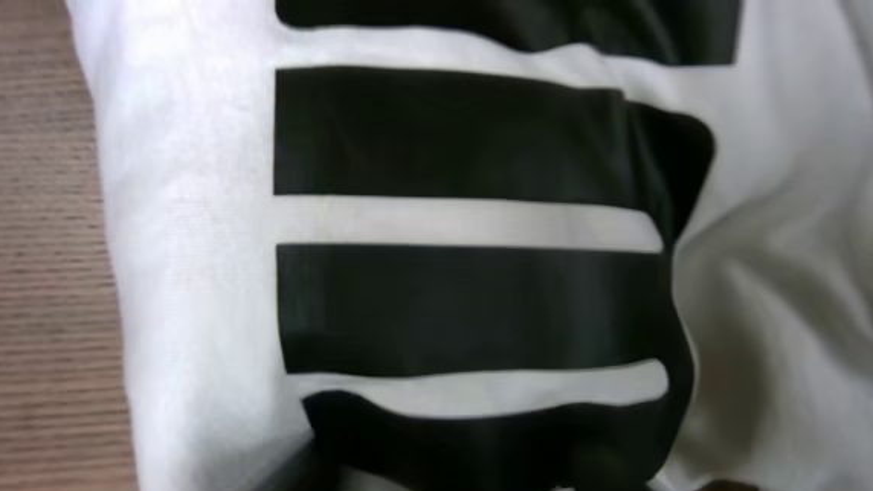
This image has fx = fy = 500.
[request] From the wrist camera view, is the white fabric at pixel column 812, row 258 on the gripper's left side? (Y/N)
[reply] N
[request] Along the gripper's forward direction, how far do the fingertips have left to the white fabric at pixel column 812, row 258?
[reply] 56mm
